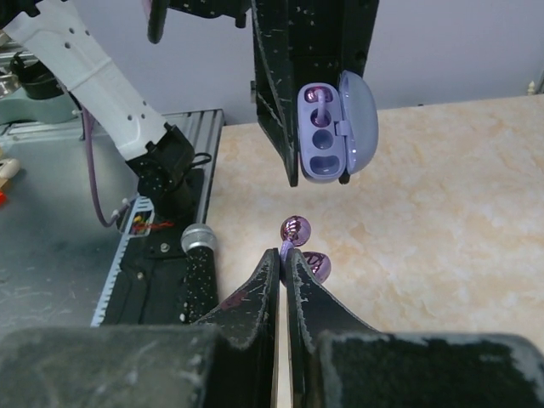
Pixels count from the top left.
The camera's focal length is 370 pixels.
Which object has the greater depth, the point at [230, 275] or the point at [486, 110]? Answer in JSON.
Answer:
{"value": "point at [486, 110]"}
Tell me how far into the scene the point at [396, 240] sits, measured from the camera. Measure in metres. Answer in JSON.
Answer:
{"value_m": 0.529}
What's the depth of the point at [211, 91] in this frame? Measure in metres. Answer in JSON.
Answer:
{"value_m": 0.816}
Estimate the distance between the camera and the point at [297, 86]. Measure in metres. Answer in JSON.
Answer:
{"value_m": 0.272}
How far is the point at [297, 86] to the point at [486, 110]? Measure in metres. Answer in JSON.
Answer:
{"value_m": 0.619}
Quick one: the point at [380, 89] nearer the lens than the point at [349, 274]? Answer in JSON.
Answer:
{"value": false}
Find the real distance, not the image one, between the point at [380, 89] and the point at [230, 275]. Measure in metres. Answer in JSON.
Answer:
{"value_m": 0.545}
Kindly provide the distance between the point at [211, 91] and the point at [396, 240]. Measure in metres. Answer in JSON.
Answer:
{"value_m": 0.522}
